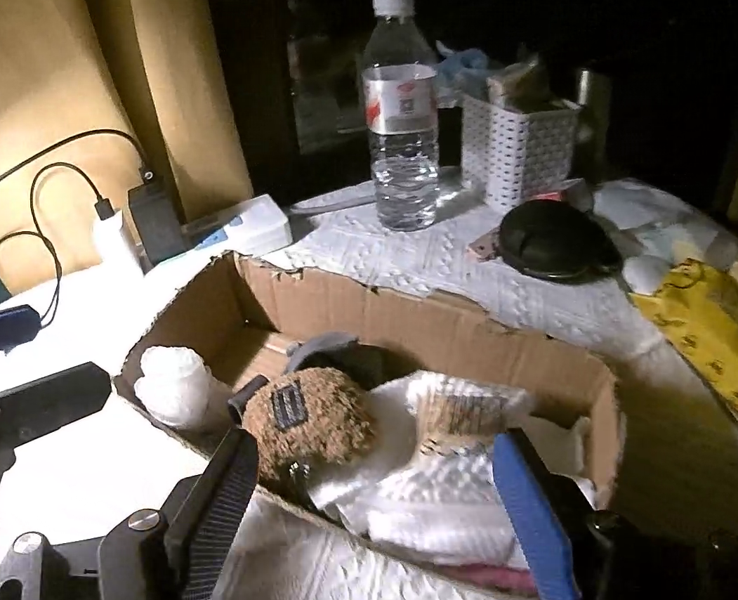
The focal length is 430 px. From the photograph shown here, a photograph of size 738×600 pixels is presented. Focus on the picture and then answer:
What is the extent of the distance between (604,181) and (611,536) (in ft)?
1.58

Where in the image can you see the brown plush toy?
(310,422)

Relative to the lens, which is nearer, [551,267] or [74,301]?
[551,267]

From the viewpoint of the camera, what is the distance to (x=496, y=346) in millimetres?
232

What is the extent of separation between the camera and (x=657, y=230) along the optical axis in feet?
1.14

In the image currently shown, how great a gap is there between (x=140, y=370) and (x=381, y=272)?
0.707ft

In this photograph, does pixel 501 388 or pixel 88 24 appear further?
pixel 88 24

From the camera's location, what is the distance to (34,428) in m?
0.10

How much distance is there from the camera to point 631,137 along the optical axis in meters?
0.52

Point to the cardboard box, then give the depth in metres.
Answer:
(438, 310), 0.239 metres

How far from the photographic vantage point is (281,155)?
1.553ft

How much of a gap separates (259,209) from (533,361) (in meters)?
0.31

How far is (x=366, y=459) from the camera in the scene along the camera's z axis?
0.629 feet

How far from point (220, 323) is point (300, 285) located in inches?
2.87

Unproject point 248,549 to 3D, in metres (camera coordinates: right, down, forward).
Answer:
(-0.068, 0.138, 0.206)

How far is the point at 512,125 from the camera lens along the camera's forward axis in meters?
0.37

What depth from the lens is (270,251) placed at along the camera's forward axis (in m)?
0.41

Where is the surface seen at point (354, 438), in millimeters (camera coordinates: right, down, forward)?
(-7, 62, 189)

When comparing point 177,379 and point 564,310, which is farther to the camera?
point 564,310
